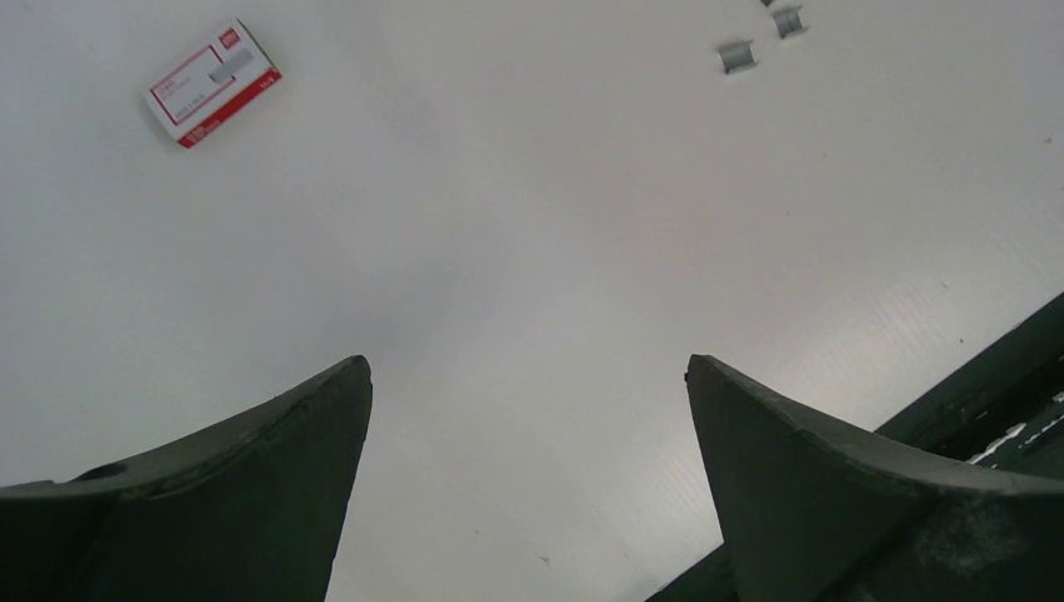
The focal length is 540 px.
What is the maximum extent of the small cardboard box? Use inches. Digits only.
2.7

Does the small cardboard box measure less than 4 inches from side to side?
yes

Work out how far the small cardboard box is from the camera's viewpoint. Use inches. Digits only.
11.7

